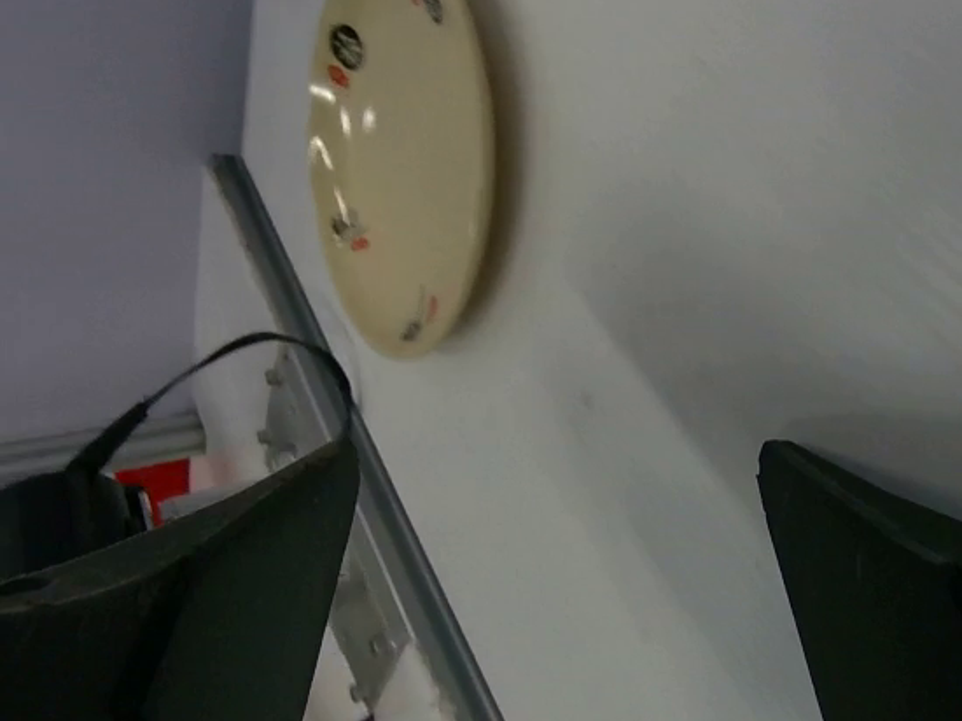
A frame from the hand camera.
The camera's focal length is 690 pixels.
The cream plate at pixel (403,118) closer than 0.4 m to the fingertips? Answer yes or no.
yes
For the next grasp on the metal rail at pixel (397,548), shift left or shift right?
left
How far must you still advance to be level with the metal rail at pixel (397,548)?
around 65 mm
